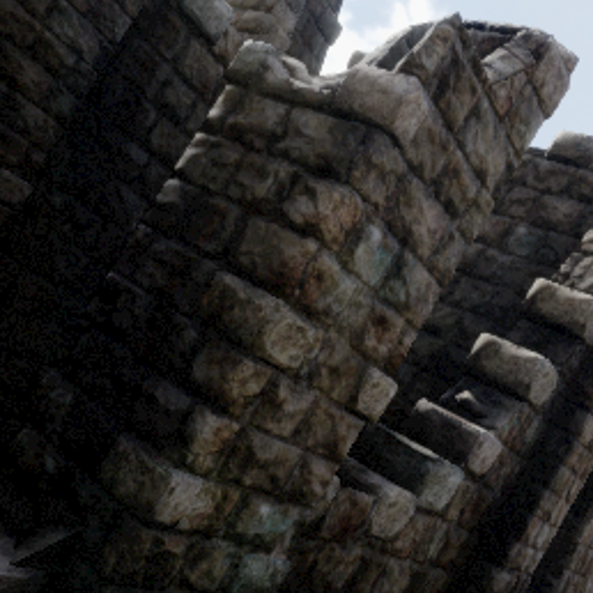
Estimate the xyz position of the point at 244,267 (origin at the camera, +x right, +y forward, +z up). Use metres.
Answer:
(-0.25, 3.97, 0.14)

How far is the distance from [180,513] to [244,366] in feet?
2.68

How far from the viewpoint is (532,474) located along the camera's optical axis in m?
7.86

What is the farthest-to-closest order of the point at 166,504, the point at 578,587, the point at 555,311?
1. the point at 578,587
2. the point at 555,311
3. the point at 166,504

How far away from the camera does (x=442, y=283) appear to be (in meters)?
4.71

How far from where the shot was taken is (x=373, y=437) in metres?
6.68

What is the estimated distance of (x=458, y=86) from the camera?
4.14 metres

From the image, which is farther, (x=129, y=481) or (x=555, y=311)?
(x=555, y=311)

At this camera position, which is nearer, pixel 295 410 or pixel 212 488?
pixel 212 488

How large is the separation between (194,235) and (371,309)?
108cm

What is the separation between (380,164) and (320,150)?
34cm

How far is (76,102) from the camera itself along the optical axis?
8.09 m

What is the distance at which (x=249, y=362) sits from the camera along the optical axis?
3.73 m

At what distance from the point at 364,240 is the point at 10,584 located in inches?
97.1

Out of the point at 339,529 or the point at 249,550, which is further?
the point at 339,529

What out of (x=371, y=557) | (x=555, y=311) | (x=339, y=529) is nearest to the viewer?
(x=339, y=529)

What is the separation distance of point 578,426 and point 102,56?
6.40 metres

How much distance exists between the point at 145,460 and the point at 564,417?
5.68m

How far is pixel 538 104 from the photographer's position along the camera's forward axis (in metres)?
4.77

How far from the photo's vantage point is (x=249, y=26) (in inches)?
578

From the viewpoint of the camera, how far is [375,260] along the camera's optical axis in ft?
13.6

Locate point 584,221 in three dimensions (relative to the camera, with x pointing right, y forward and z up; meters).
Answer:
(3.71, 9.21, 0.94)

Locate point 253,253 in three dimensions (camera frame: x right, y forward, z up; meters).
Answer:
(-0.21, 3.98, 0.21)
